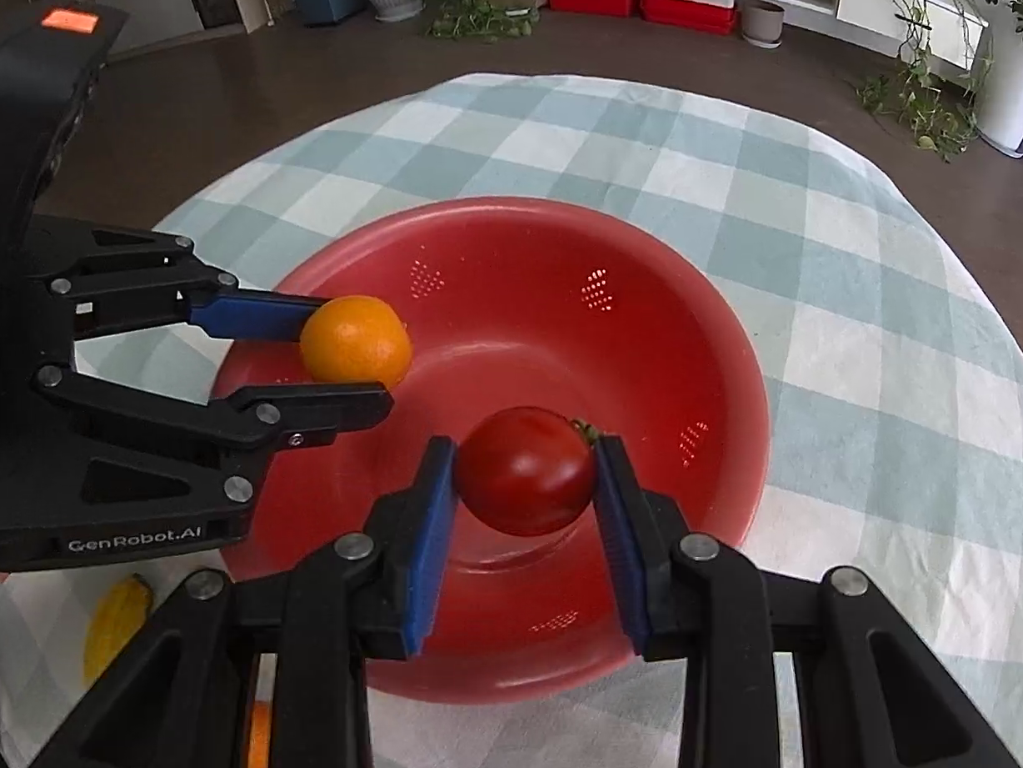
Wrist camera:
### In this photo, with respect to the green-white checked cloth at column 921, row 467, does the red bowl at column 523, row 302 appear left or right?
left

### Is the tomato at column 523, row 471 narrow enough for fingers limited to a 1.7 cm opening?
no

### In the picture, does the path from the green-white checked cloth at column 921, row 467 to the red bowl at column 523, row 302 go down or up?
up

### Toward which side of the frame must the green-white checked cloth at column 921, row 467 be moved to get to the tomato at column 523, row 471? Say left or right.
left

